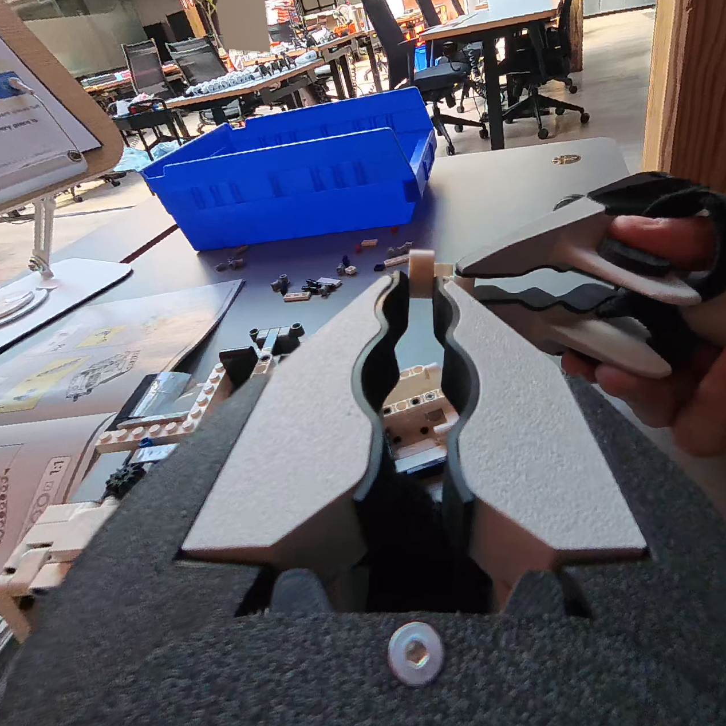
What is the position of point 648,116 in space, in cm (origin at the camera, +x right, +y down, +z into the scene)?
(51.9, -44.7, 73.7)

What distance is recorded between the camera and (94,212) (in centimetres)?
396.7

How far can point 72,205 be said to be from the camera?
4431 millimetres

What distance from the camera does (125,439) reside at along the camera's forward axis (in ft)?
0.741

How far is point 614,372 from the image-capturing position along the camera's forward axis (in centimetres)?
15.6

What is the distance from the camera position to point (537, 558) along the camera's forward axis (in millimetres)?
64

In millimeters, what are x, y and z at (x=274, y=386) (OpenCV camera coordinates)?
(-17, 4, 97)

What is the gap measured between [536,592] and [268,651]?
0.032 meters

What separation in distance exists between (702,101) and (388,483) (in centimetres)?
76.8

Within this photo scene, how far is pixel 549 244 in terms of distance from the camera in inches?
5.99

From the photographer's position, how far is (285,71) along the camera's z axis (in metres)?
3.285

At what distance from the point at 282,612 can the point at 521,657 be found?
0.029 m

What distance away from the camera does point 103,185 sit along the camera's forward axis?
192.37 inches

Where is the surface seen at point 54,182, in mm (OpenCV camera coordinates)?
(-289, -177, 478)

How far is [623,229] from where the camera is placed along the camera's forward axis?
0.495 ft
